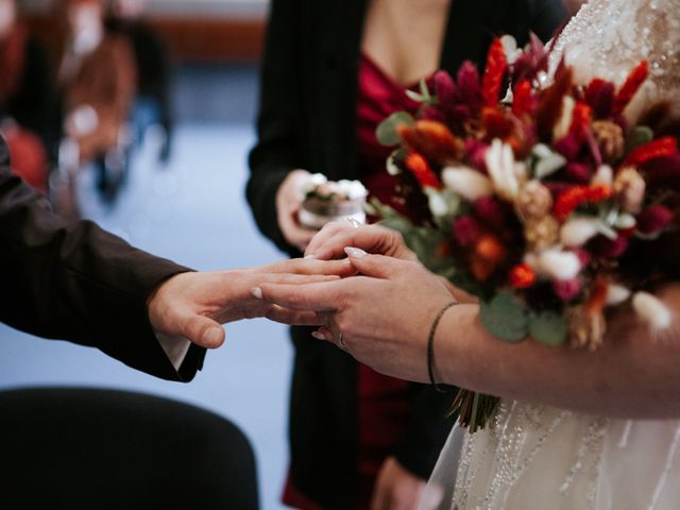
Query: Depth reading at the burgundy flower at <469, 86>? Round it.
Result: 107 centimeters.
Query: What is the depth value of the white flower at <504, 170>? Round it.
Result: 98 centimeters.
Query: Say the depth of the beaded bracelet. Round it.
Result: 110 centimeters.
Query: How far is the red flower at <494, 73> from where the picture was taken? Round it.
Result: 108 centimeters.
